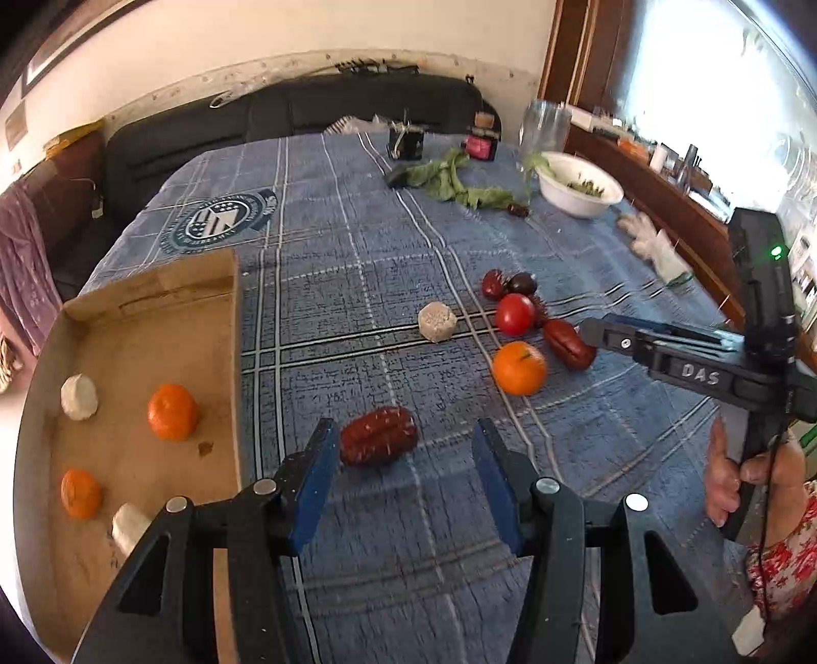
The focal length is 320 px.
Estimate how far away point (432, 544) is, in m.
0.135
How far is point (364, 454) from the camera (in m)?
0.148
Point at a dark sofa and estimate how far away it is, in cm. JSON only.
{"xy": [306, 112], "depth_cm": 93.5}
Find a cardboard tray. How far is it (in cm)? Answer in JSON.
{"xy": [152, 317], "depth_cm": 20.1}
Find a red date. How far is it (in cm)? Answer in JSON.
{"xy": [378, 434], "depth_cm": 15.2}
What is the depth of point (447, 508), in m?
0.148
